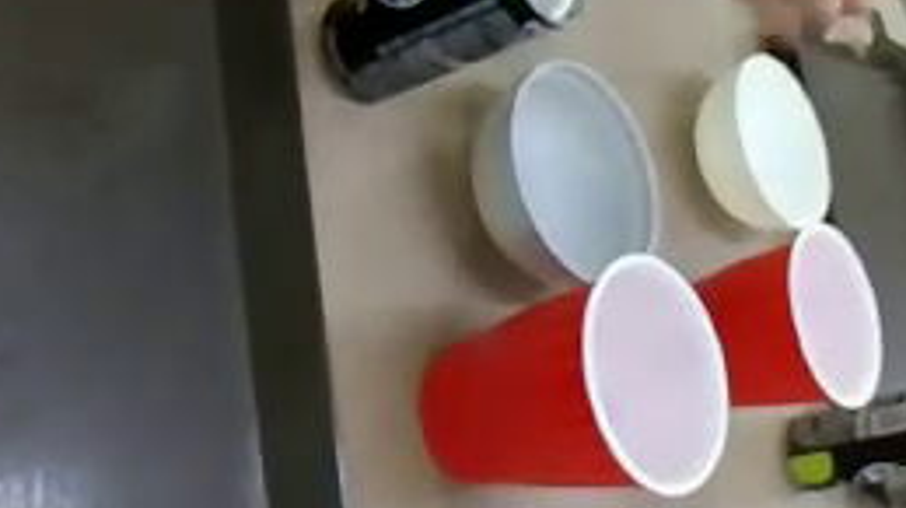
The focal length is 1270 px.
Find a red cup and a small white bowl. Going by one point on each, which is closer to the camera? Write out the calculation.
Red cup: at (585, 390), depth ≈ 47.9 cm
Small white bowl: at (564, 162), depth ≈ 63.4 cm
Compare the depths: 47.9 < 63.4
Answer: red cup
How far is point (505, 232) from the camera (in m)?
0.577
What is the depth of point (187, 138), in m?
0.466
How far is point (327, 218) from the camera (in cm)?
52.1
